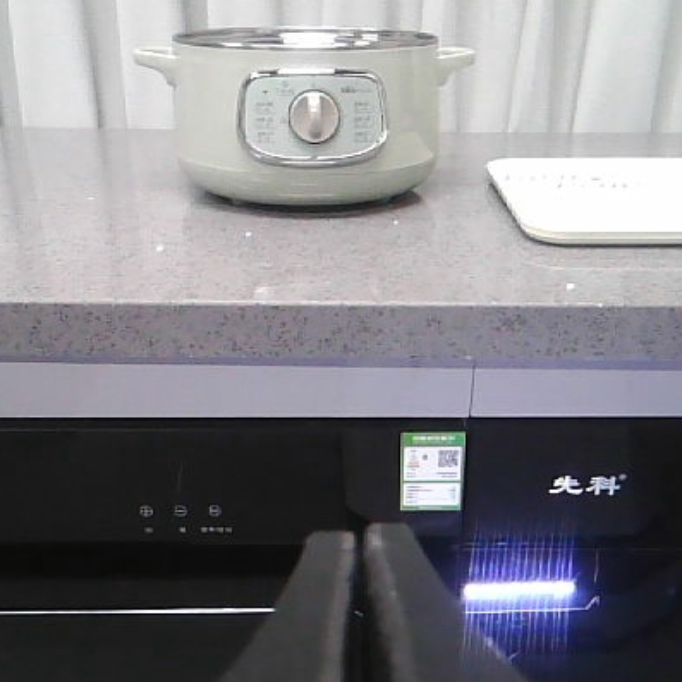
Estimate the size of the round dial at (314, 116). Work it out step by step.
True size ~ 4.0 cm
Edge pixels: (314, 90), (314, 143)
Size in pixels = 143 - 90 = 53 px
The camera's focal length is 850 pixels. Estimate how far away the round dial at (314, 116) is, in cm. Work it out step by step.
Depth = focal length * true size / size in pixels = 850 * 4.0 / 53 = 64.2 cm
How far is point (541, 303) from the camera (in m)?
0.541
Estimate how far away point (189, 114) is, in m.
0.722
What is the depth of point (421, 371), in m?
0.562
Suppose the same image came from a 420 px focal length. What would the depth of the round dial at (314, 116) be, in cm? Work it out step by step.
Depth = focal length * true size / size in pixels = 420 * 4.0 / 53 = 31.7 cm
